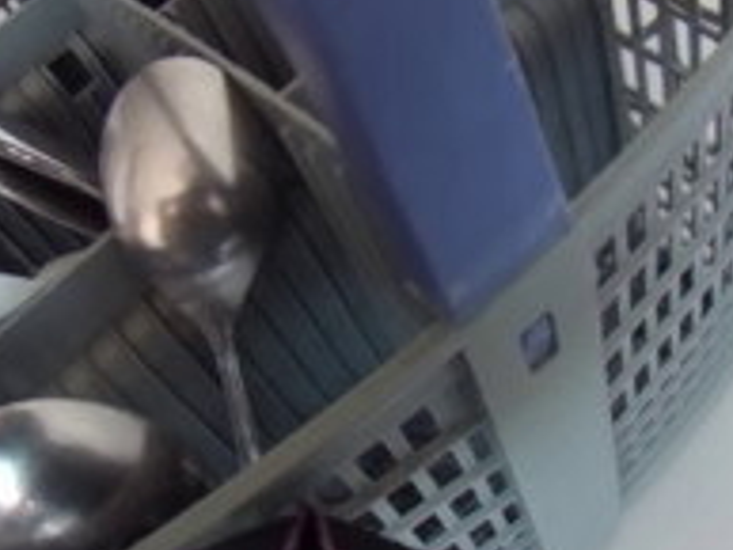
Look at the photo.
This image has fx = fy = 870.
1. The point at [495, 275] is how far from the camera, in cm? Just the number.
8.8
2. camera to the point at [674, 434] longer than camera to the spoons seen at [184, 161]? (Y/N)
Y.
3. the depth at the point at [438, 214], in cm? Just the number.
8.0
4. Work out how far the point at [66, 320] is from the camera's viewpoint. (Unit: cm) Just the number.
12.6
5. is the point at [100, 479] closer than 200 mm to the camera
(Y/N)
Y.
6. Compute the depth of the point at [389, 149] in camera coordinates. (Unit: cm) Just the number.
7.3
